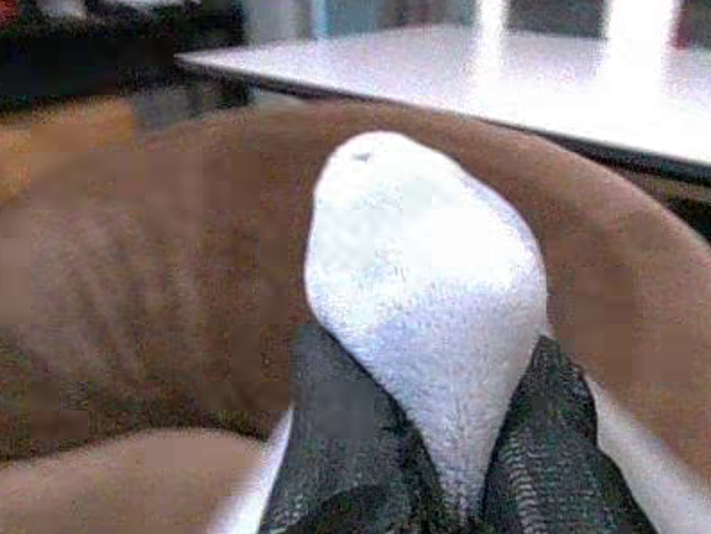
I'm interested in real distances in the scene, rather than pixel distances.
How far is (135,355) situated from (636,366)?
561mm

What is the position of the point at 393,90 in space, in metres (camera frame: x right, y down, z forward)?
(0.049, -0.227, 0.943)

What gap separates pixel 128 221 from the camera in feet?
2.700

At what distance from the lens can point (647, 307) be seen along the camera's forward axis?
519mm

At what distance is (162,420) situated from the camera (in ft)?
2.830

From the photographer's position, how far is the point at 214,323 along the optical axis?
0.818 m

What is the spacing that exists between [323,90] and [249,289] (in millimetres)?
320

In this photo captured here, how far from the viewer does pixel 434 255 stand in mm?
71

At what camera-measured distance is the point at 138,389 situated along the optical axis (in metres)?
0.842

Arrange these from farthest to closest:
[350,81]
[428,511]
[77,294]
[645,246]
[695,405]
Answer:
[350,81]
[77,294]
[645,246]
[695,405]
[428,511]

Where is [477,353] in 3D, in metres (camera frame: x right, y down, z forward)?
(0.011, 0.008, 0.067)

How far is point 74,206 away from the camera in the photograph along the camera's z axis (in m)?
0.818

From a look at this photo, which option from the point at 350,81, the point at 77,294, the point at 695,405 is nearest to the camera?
the point at 695,405

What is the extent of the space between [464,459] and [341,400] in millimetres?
13

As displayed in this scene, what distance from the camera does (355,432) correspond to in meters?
0.064

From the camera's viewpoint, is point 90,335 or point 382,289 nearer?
point 382,289

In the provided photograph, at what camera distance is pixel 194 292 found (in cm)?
82.1

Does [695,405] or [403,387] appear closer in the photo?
[403,387]

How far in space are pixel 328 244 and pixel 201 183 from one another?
30.66 inches

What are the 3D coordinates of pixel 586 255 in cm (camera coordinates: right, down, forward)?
(18.7, -0.9, 58.4)

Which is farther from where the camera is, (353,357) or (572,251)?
(572,251)
